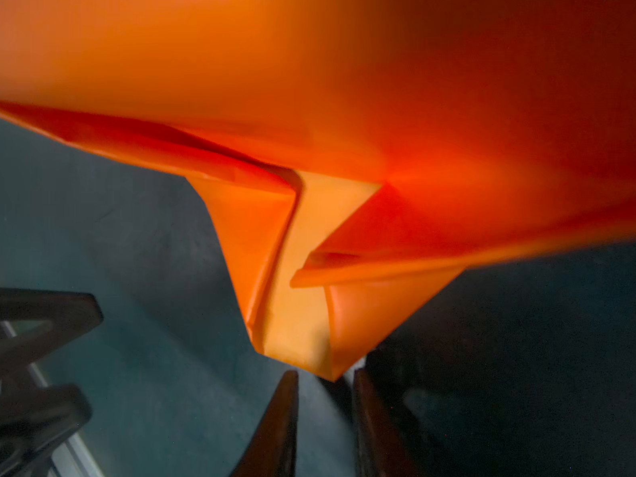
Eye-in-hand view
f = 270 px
**Question:** Which object, point (148, 342) or point (528, 398), has more distance to the camera?
**Answer:** Point (148, 342).

**Question:** i need the depth for point (358, 441)
Report lengths in cm.
**Answer:** 6.8 centimeters.

**Question:** How far is point (185, 326) to point (147, 234)? Report lengths in cm.
**Answer:** 5.9 centimeters.

**Question:** How much distance lies between point (140, 239) and point (148, 342), point to point? Report lengths in cm.
**Answer:** 5.8 centimeters.

